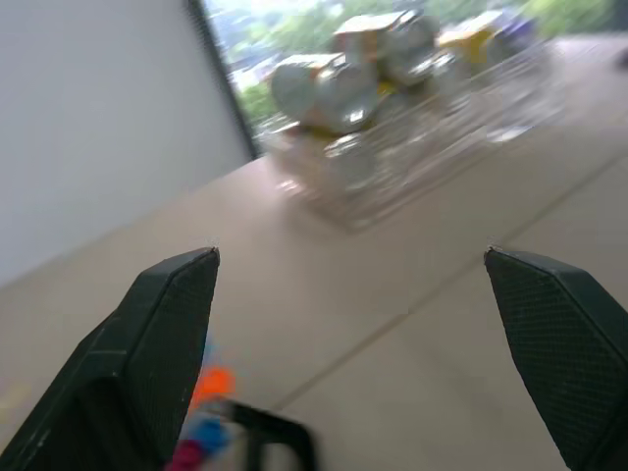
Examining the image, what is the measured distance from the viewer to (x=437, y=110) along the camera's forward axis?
1.095 feet

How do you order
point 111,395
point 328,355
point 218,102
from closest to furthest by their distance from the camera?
point 111,395 < point 328,355 < point 218,102

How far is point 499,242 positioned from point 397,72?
6.67 inches

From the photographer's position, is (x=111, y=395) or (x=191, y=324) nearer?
(x=111, y=395)

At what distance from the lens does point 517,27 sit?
427 mm

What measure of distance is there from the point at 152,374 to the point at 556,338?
0.072 meters

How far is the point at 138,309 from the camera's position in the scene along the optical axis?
0.066m

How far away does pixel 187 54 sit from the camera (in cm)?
78.4

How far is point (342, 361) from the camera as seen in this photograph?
8.76 inches

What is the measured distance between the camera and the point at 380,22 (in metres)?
0.356

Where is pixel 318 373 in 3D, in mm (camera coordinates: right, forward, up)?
(2, 220, -78)

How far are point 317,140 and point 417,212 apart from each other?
108 mm

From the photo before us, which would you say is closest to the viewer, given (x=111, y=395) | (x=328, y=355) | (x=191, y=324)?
(x=111, y=395)

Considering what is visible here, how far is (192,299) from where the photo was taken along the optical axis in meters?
0.080

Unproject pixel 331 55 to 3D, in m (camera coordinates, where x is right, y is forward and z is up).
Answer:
(0.014, 0.325, 0.153)

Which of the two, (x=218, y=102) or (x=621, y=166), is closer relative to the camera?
(x=621, y=166)

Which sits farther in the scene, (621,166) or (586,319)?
(621,166)

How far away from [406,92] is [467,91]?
0.209 feet

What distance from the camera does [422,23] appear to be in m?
0.321

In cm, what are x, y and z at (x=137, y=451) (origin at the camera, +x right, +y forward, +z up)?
(-2.9, 6.2, -3.5)

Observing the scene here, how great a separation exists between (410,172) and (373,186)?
0.116 feet

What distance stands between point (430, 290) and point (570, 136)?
232mm

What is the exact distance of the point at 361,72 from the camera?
293 mm
